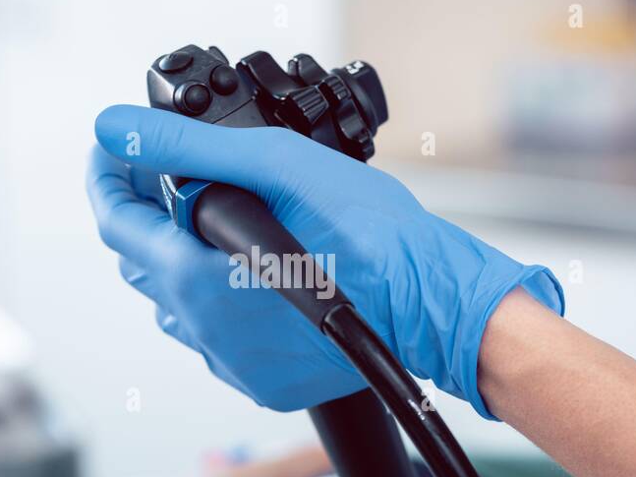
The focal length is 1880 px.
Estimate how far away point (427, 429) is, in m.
0.611
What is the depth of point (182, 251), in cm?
71.0
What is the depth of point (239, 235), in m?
0.656
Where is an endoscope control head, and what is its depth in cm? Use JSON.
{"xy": [267, 103], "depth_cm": 71.1}
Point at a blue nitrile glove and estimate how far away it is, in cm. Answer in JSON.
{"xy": [329, 222], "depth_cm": 69.2}
